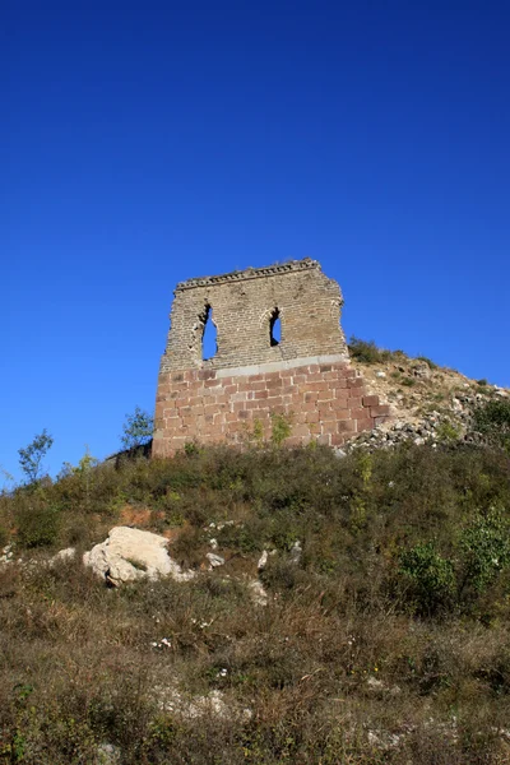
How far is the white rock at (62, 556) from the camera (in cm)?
998.0
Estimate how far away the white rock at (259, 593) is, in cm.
882.8
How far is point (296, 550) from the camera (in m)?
9.750
